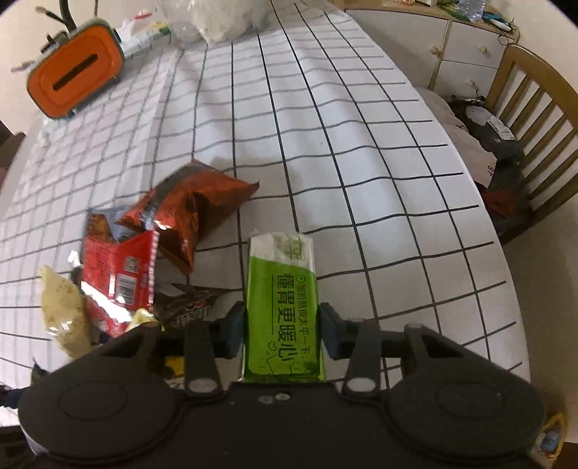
- farther from viewpoint the surface at [414, 105] vs the surface at [67, 328]: the surface at [414, 105]
- depth of the surface at [455, 87]: 58 cm
- depth reading for the surface at [340, 147]: 24 cm
- viewer distance to the surface at [487, 292]: 17 cm
- distance to the surface at [161, 232] minus distance to the surface at [254, 318]: 5 cm
- 3D dist the surface at [67, 328] to the surface at [487, 292]: 34 cm
- measured distance the surface at [254, 318] to the surface at [340, 147]: 19 cm
